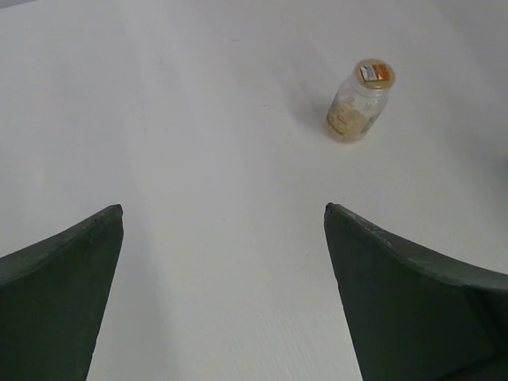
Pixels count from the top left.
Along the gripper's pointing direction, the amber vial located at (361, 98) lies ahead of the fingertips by 18.3 cm.
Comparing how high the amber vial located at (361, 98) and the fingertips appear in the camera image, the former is higher.
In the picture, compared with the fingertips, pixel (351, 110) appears higher.
